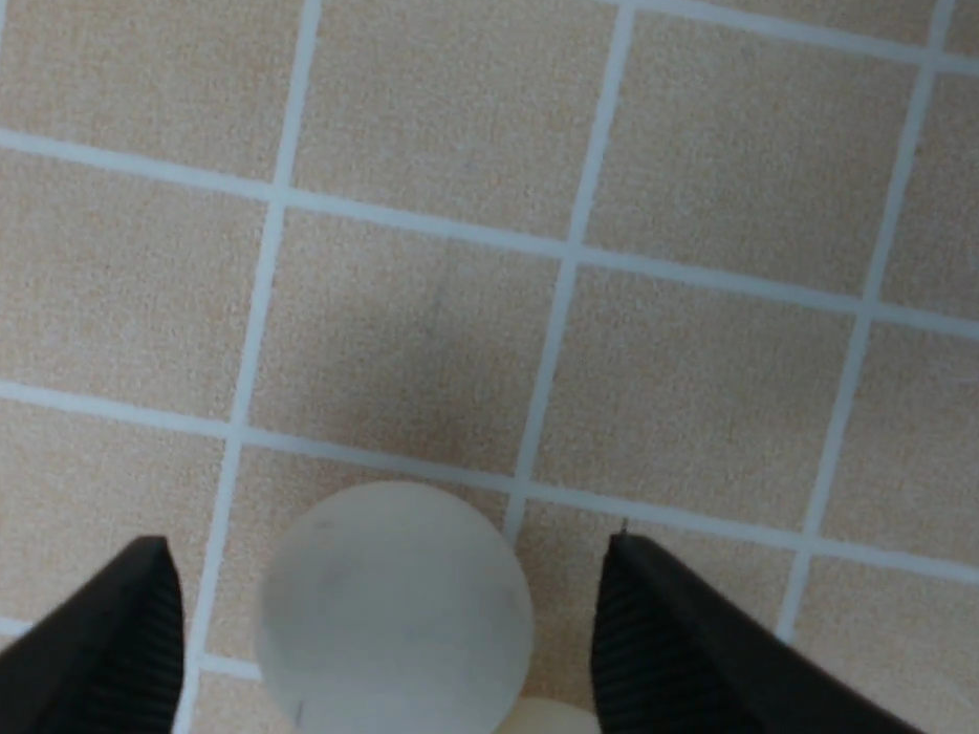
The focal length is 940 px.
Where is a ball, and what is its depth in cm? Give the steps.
Pixel: (393, 627)
Endpoints: (259, 608), (531, 608)
Span in the image = 531 - 259 = 272 px
Actual span ≈ 3.7 cm
Distance from the camera = focal length × actual span / span in the image = 940 × 3.7 / 272 = 12.8 cm
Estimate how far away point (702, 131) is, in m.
0.147
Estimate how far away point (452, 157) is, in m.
0.148
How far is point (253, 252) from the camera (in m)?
0.150
